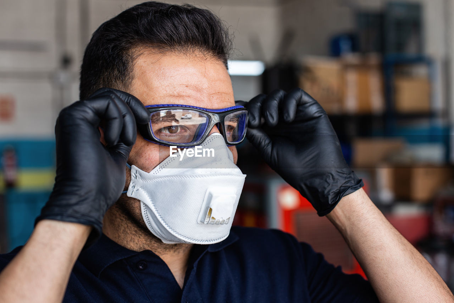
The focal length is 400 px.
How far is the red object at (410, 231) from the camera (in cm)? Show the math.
Opposite edges: (387, 218), (430, 218)
True size ≈ 34.5 cm
Apparent size = 430 − 387 = 43 px
Distance = focal length × true size / apparent size = 400 × 34.5 / 43 = 320.9 cm
